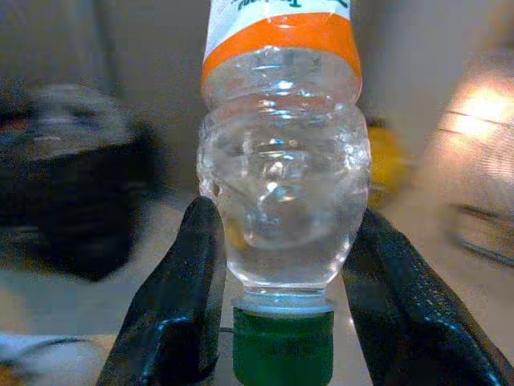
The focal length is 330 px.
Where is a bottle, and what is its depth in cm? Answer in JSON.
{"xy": [284, 160], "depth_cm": 8.6}
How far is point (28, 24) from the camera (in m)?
0.846
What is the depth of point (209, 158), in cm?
9.6
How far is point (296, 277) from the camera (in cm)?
8.9
